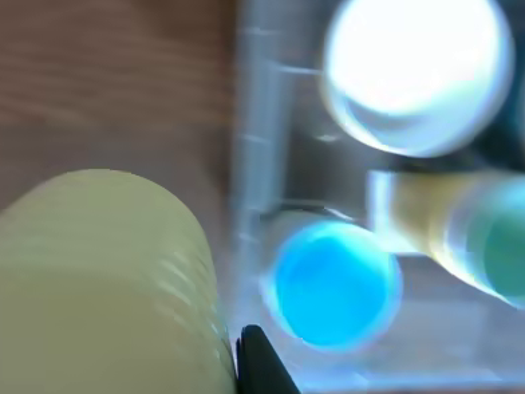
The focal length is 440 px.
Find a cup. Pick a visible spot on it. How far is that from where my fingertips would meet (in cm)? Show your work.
Where the fingertips would meet: at (215, 347), depth ~ 9.5 cm
Cup: at (480, 211), depth ~ 25.9 cm
Ahead = object depth - fingertip depth = 25.9 - 9.5 = 16.4 cm
Right of the fingertips ~ 15.7 cm
Down from the fingertips ~ -2.3 cm
Straight-line distance = sqrt(ahead**2 + right**2 + down**2) = sqrt(16.4**2 + 15.7**2 + (-2.3)**2) = 22.8 cm
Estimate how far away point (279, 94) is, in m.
0.35
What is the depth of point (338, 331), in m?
0.26
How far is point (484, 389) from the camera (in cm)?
40.8
